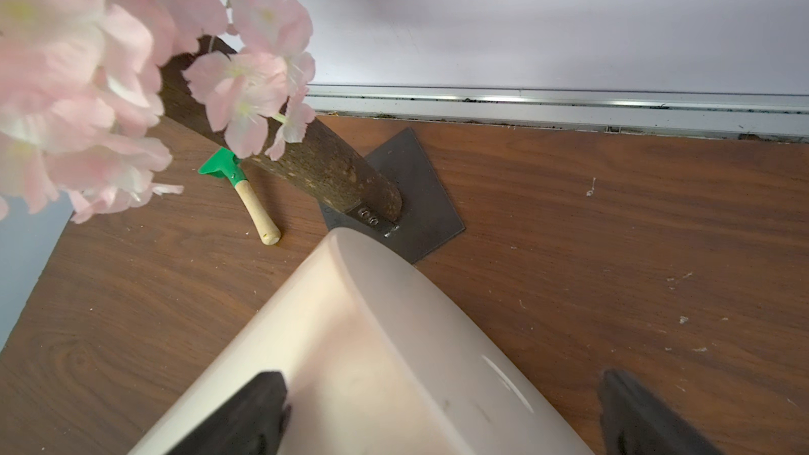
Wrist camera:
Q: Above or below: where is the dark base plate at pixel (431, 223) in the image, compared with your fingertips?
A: Above.
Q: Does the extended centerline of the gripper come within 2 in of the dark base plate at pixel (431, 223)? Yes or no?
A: No.
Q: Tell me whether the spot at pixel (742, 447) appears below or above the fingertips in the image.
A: Below.
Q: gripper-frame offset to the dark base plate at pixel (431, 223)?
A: Right 0.1 in / down 3.9 in / forward 10.2 in.
